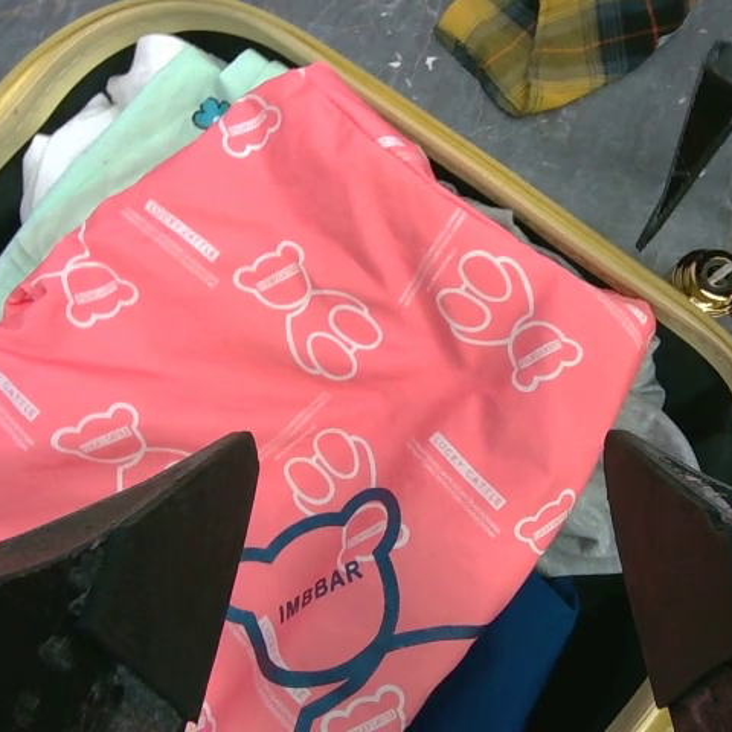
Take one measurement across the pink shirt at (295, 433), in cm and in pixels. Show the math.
Actual size ≈ 24.2 cm
Edge pixels: (52, 252), (511, 595)
Size in the image = sqrt((511 - 52)^2 + (595 - 252)^2) = 573 px
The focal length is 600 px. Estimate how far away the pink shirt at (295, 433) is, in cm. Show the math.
Depth = focal length * actual size / size in the image = 600 * 24.2 / 573 = 25.3 cm
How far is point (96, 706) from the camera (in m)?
0.078
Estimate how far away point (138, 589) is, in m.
0.088
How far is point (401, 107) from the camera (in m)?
0.284
